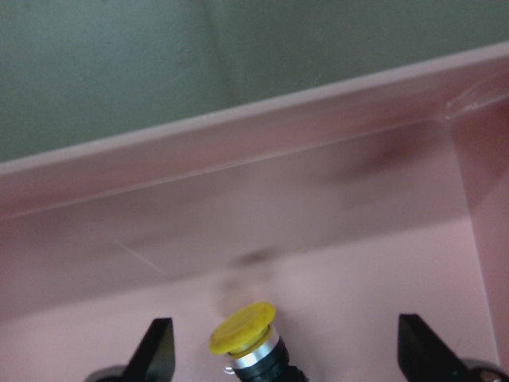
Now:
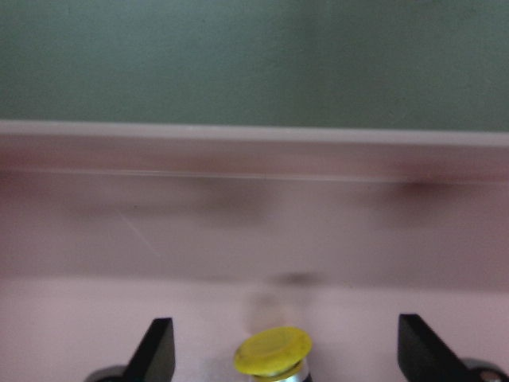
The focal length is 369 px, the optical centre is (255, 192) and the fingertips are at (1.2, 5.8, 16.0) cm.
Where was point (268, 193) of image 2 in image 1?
[217, 184]
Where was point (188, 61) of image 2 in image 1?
[105, 84]
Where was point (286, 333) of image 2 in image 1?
[252, 308]
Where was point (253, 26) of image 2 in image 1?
[156, 36]
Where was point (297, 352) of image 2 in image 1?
[259, 323]
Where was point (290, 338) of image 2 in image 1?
[255, 312]
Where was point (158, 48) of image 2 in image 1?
[75, 79]
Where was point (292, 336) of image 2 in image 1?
[256, 309]
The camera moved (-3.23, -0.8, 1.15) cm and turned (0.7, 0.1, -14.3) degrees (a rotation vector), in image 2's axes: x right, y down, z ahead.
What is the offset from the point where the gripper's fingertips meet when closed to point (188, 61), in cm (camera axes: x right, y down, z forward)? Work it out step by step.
Same point in image 1: (105, 84)
Lens distortion: small
Without the rotation = (105, 84) rotated by (-0.7, -0.1, 14.3) degrees = (136, 55)
Parallax in x = 136 - 188 = -52 px
Pixels from centre = 136 - 255 = -119 px
Depth = (focal length · move right - pixels from centre · move ahead) / parallax = (369 · (-3.23) - (-119) · 1.15) / (-52) = (-1191.87 - (-136.85)) / (-52) = -1055.02 / (-52) = 20.3 cm
Right of the camera = (x - centre x) · depth / focal length = (188 - 255) · 20.3 / 369 = -3.7 cm
Down from the camera = (y - centre y) · depth / focal length = (61 - 192) · 20.3 / 369 = -7.2 cm
Offset = (right, down, depth) - fingertips = (-3.7, -7.2, 20.3) - (1.2, 5.8, 16.0) = (-4.9, -13.0, 4.3) cm
Between the fingers? no
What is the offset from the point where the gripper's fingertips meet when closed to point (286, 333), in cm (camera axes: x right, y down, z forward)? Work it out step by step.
Same point in image 1: (252, 308)
Lens distortion: small
Without the rotation = (252, 308) rotated by (-0.7, -0.1, 14.3) degrees = (222, 308)
Parallax in x = 222 - 286 = -64 px
Pixels from centre = 222 - 255 = -33 px
Depth = (focal length · move right - pixels from centre · move ahead) / parallax = (369 · (-3.23) - (-33) · 1.15) / (-64) = (-1191.87 - (-37.95)) / (-64) = -1153.92 / (-64) = 18.0 cm
Right of the camera = (x - centre x) · depth / focal length = (286 - 255) · 18.0 / 369 = 1.5 cm
Down from the camera = (y - centre y) · depth / focal length = (333 - 192) · 18.0 / 369 = 6.9 cm
Offset = (right, down, depth) - fingertips = (1.5, 6.9, 18.0) - (1.2, 5.8, 16.0) = (0.3, 1.1, 2.0) cm
Between the fingers? no
